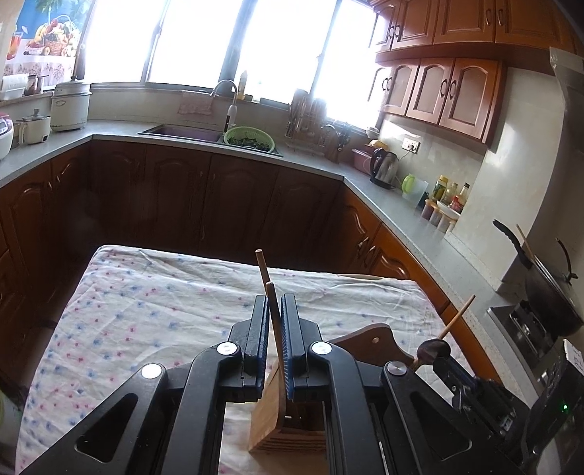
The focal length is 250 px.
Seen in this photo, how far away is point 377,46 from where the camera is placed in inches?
50.32

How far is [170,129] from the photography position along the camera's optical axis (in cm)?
136.3

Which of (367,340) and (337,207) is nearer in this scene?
(367,340)

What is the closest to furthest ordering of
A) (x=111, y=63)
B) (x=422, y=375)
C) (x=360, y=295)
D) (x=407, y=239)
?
(x=422, y=375), (x=360, y=295), (x=407, y=239), (x=111, y=63)

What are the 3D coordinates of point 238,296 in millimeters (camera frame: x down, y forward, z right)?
(102, 411, -92)

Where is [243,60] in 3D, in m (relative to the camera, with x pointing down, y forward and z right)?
(-1.345, 1.486, -0.339)

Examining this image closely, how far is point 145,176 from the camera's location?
1.104 m

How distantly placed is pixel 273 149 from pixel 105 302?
1292mm

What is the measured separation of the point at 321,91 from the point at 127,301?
195.0 cm

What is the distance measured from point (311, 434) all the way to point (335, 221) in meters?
1.234

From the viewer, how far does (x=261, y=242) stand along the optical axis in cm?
144.2

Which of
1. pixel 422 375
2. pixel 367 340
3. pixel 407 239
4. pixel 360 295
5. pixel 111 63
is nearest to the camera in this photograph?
pixel 367 340

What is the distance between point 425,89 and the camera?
40.94 inches

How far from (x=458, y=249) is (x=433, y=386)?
725 mm

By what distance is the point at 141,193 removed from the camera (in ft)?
3.765

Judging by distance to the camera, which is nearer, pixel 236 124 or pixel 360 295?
pixel 360 295

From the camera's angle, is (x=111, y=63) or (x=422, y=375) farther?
(x=111, y=63)

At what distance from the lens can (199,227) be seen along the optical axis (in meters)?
1.325

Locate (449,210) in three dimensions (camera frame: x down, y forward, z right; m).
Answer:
(-0.124, 0.955, 0.727)

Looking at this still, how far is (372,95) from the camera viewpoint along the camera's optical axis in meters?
1.565

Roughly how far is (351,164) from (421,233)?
101.8 centimetres

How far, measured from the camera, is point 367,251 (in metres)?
1.025

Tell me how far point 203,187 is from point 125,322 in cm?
102.9
